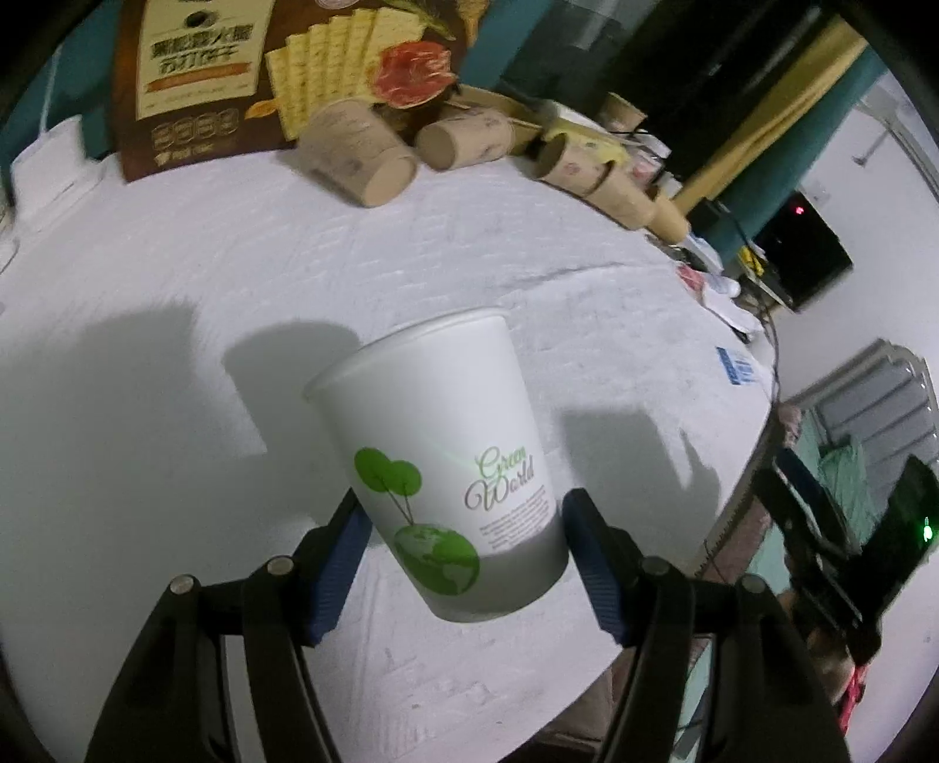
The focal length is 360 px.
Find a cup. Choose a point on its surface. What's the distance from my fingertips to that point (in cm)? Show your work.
Where the fingertips would meet: at (464, 494), depth ≈ 13.1 cm
Cup: at (446, 470), depth ≈ 8.1 cm
Forward = object depth − fingertip depth = 8.1 − 13.1 = -5.0 cm
Right of the fingertips ≈ -0.4 cm
Down from the fingertips ≈ -1.9 cm
Total distance = √(forward² + right² + down²) = √((-5.0)² + (-0.4)² + (-1.9)²) = 5.4 cm
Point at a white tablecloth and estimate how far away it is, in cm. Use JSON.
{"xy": [176, 282], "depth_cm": 16.2}
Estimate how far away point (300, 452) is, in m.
0.16
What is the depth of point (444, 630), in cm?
14.7
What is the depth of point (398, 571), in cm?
15.2
